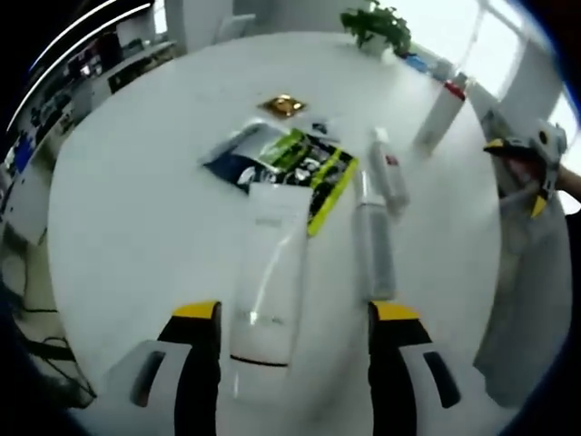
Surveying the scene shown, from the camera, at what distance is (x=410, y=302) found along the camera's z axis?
0.491 ft

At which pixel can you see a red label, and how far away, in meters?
[390, 161], 0.193 meters

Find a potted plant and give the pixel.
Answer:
[377,27]

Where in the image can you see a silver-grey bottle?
[374, 247]

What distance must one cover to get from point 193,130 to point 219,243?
0.187 meters

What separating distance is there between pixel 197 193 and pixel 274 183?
0.277 ft

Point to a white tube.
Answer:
[271, 272]

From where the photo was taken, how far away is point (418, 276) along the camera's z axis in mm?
163

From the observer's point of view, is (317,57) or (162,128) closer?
(162,128)

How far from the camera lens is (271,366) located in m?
0.098

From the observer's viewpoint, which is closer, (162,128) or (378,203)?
(378,203)

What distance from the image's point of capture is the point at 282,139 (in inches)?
8.95

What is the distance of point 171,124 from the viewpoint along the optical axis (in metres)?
0.245

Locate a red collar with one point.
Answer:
(454, 89)

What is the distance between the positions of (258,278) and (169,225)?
11.4 cm

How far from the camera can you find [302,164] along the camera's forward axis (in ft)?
0.690

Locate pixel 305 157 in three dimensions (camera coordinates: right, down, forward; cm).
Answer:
(1.2, -6.9, 21.6)

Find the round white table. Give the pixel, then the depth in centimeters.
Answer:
(136, 210), 17.1 centimeters

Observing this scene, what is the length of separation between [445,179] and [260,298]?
0.310 meters

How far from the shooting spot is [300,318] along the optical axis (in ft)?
0.463

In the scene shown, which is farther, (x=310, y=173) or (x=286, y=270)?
(x=310, y=173)

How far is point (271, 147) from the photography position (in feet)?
0.716

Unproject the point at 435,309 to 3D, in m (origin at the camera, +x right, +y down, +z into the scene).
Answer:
(0.147, 0.097, 0.146)
